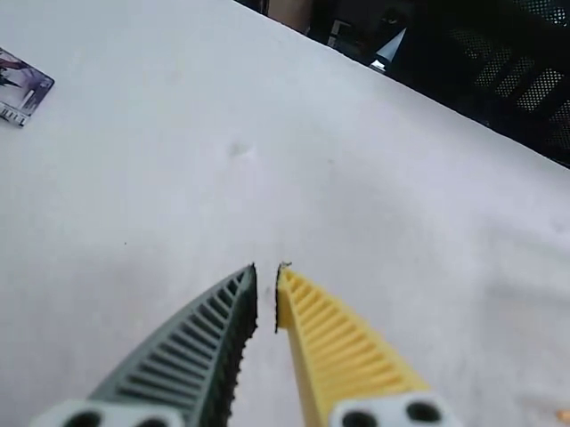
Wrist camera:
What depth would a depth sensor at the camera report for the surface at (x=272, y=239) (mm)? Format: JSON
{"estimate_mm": 268}
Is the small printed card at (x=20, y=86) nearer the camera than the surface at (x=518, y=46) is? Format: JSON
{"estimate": true}
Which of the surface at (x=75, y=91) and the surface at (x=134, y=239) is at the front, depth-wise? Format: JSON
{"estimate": "surface at (x=134, y=239)"}
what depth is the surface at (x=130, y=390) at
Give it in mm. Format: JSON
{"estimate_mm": 83}
